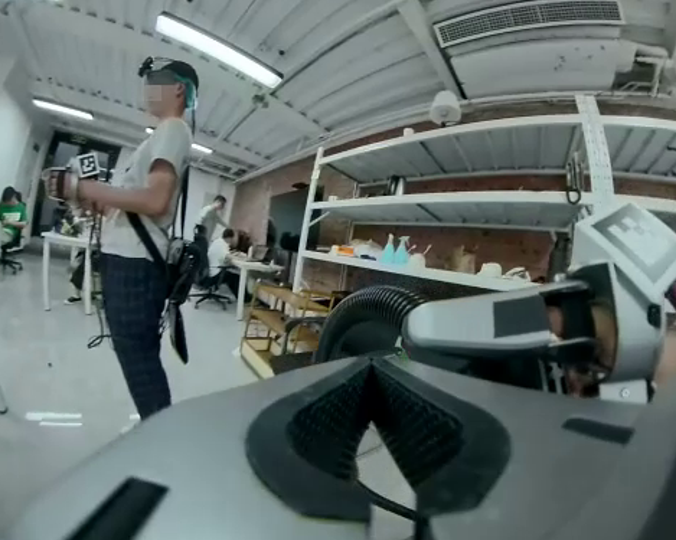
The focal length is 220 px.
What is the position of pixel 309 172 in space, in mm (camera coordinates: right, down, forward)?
(-473, -1504, 3180)

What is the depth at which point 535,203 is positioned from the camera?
2.433 feet

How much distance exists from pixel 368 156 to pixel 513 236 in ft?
4.226

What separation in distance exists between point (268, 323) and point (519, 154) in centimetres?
216.1

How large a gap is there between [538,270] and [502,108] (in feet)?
4.686

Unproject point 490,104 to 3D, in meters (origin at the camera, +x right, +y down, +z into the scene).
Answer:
(1.257, -1.397, 1.255)

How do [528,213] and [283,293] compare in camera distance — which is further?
[283,293]

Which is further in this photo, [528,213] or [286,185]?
[286,185]

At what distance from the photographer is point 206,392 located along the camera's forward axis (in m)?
1.333

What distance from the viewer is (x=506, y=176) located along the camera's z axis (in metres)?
1.266

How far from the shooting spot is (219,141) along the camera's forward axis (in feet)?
12.216

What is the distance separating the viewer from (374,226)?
2165 millimetres

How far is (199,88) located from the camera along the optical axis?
217.7 cm

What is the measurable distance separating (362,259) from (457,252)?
0.632m

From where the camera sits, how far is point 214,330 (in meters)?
2.381

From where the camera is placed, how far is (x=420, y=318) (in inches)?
4.58
